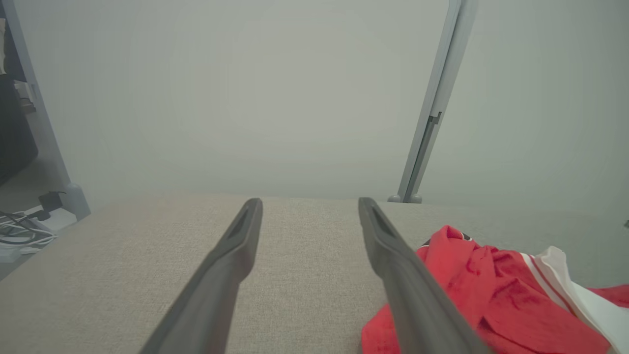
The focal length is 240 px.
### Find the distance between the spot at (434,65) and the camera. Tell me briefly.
I'd estimate 24 inches.

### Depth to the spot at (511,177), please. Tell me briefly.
Approximately 31 inches.

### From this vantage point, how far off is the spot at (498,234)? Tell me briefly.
The spot at (498,234) sits about 15 inches away.

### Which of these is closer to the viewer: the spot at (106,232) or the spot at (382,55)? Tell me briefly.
The spot at (106,232), I think.

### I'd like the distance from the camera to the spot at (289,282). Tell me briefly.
The camera is 10 inches from the spot at (289,282).

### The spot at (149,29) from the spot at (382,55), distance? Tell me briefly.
About 21 inches, straight-line.

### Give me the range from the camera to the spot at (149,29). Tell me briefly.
Close to 20 inches.

